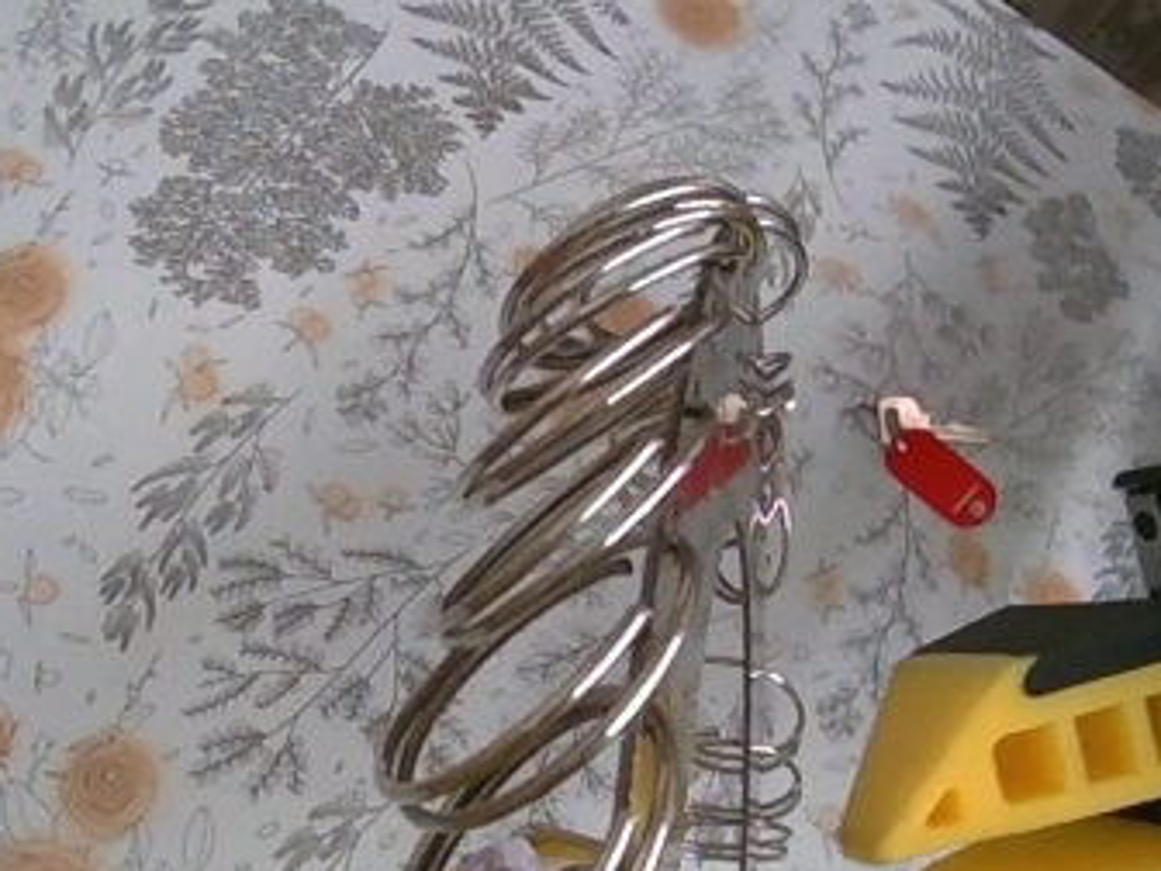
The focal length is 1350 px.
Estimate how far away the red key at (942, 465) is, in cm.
53.0
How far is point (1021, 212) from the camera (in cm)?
61.6
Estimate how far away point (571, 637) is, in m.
0.461
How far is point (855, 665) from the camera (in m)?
0.492
